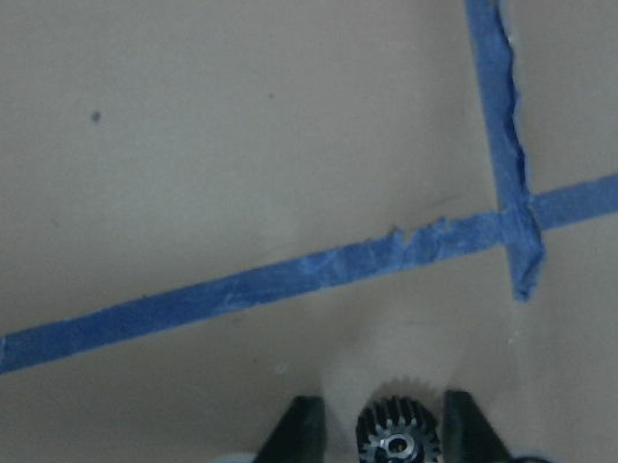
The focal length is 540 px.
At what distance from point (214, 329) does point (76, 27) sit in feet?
0.258

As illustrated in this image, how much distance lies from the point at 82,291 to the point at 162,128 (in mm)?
47

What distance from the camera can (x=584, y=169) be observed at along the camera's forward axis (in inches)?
5.14

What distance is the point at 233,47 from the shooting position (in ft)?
0.403

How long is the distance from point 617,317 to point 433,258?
0.054m

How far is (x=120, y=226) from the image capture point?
5.29 inches

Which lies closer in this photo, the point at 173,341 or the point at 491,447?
the point at 491,447

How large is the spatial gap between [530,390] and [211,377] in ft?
0.288

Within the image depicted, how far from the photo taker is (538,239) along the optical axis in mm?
135

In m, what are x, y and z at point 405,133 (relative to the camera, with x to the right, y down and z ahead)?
(0.023, -0.024, 0.128)

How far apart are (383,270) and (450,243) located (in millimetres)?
18

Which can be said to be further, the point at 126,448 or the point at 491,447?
the point at 126,448

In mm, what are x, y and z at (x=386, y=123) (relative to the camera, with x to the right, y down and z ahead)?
(19, -26, 127)

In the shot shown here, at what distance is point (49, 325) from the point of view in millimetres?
141

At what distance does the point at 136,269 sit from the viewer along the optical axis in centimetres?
13.7

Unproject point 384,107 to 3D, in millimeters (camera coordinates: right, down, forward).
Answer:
(18, -29, 126)

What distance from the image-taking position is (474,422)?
13.3 centimetres

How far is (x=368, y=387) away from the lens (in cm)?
14.7

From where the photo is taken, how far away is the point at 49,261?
137mm
